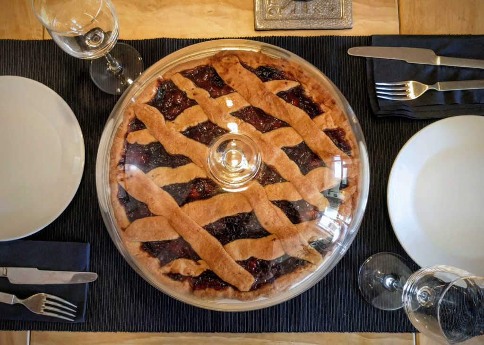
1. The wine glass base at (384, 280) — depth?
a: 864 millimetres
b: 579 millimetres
b: 579 millimetres
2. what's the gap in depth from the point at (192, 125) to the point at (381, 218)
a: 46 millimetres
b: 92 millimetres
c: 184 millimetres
b: 92 millimetres
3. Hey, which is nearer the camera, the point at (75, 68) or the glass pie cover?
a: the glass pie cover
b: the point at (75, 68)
a: the glass pie cover
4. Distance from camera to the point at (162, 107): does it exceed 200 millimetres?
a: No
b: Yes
b: Yes
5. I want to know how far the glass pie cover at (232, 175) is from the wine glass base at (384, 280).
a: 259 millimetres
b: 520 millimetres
a: 259 millimetres
